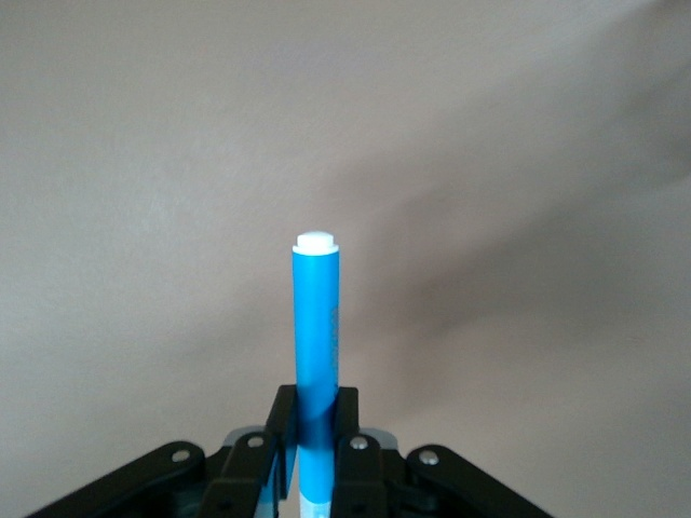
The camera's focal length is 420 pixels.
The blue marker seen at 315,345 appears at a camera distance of 13.5 centimeters.
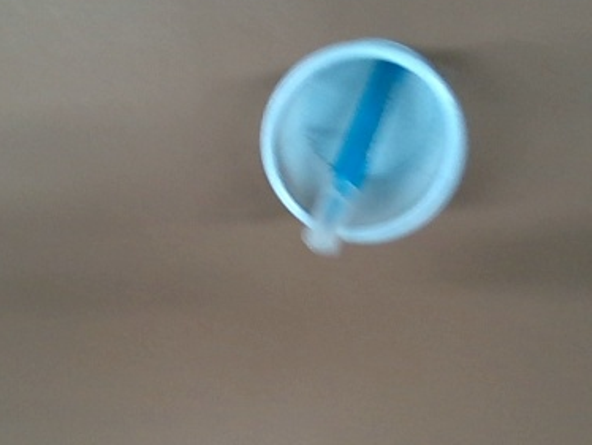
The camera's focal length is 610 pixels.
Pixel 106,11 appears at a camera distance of 38.4 centimeters.
